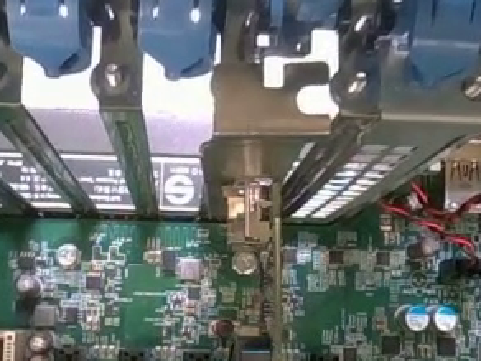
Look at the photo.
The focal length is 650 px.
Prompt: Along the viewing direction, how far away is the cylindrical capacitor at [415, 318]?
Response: around 20.9 centimetres

